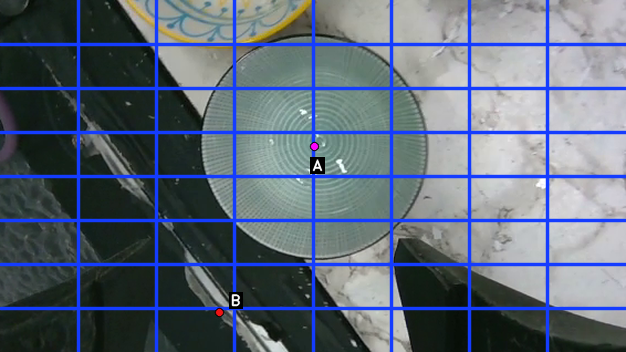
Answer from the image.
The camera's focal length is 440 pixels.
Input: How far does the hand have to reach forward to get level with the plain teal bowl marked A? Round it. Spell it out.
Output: Eleven centimetres
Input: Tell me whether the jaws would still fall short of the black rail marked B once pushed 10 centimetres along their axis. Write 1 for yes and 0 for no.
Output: 0
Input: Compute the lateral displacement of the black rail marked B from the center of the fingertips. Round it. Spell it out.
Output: Left five centimetres
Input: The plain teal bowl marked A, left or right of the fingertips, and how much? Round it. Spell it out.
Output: Right two centimetres
